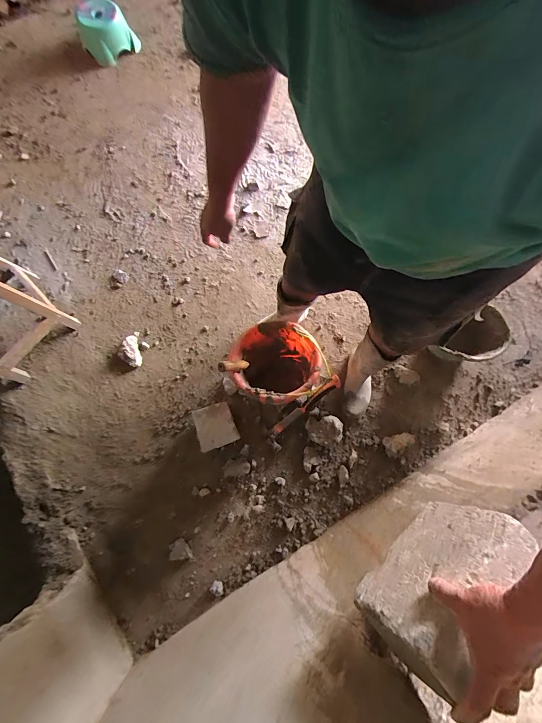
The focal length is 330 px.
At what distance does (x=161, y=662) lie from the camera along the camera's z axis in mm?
933

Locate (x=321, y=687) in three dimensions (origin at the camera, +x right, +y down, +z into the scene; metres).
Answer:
(0.083, 0.532, 0.539)

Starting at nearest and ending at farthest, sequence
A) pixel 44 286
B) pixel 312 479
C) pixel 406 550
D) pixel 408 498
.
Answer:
pixel 406 550 → pixel 408 498 → pixel 312 479 → pixel 44 286

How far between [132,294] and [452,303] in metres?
1.158

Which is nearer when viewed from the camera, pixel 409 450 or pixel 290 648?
pixel 290 648

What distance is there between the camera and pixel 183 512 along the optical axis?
3.721ft

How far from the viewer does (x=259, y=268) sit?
1334 millimetres

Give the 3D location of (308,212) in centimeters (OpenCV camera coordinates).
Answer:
(7.2, -28.5, 63.1)

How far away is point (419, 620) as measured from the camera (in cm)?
41.0

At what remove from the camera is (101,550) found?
1092 mm

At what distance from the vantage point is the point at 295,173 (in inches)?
55.80

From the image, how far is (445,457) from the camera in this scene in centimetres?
111.7

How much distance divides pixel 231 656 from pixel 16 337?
1364mm

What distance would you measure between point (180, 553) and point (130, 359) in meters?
0.691

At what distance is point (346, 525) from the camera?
1.060 m

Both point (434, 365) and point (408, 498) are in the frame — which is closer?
point (408, 498)

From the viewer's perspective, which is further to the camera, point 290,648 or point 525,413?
point 525,413

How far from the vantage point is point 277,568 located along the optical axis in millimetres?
1062

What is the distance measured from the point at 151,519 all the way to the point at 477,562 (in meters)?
1.010

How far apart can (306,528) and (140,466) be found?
62.0cm

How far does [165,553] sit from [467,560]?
0.980 metres

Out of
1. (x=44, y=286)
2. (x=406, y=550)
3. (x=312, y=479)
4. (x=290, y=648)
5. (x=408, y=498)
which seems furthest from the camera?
(x=44, y=286)

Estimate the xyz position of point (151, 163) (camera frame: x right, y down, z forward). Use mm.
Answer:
(-508, -837, 1400)
